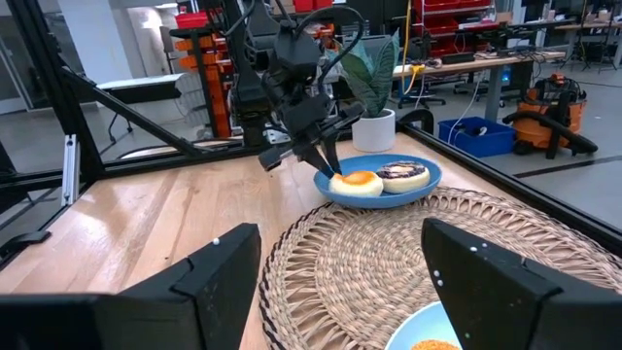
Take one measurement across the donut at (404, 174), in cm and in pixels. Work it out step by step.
Physical size ≈ 7.0 cm
Edges: (383, 181), (428, 170)
Apparent size = √((428 - 383)² + (181 - 170)²) = 46 px
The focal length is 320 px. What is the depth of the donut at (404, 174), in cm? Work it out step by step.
Distance = focal length · physical size / apparent size = 320 · 7.0 / 46 = 48.7 cm
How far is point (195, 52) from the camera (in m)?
2.406
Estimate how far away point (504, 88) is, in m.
3.806
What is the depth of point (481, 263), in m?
0.075
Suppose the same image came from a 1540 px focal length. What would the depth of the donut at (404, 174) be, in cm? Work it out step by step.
Distance = focal length · physical size / apparent size = 1540 · 7.0 / 46 = 234.3 cm
